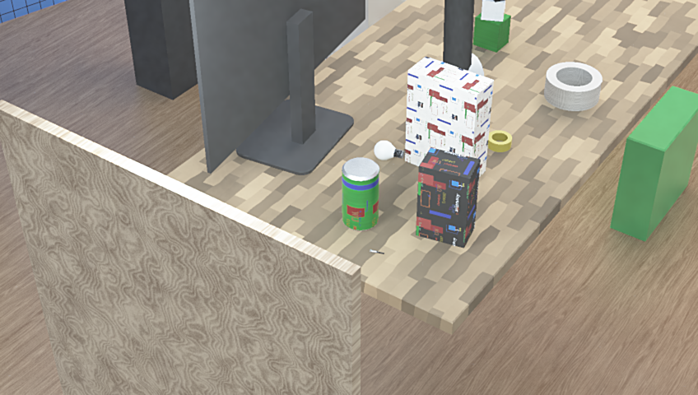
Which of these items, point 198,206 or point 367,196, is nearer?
point 198,206

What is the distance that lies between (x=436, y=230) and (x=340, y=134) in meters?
0.361

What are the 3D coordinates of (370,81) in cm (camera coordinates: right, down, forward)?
(4.7, -25.2, 237.7)

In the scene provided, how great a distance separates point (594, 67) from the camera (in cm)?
241.6

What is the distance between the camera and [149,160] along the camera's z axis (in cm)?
365.8

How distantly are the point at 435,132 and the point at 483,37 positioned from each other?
491mm

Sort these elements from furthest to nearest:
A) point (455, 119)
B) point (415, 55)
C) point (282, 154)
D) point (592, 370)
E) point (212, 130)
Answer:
point (592, 370)
point (415, 55)
point (282, 154)
point (455, 119)
point (212, 130)

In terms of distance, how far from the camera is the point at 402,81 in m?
2.376

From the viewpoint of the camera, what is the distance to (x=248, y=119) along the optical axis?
6.544 ft

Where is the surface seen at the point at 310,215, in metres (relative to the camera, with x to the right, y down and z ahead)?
(-0.070, 0.033, 2.018)

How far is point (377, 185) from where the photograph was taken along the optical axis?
6.352ft

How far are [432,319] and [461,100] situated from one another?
414mm

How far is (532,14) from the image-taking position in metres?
2.605

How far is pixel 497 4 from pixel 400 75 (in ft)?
0.872

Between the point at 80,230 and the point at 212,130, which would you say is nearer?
the point at 80,230

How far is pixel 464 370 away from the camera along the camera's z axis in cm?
291.4

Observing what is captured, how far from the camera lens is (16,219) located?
3417 mm
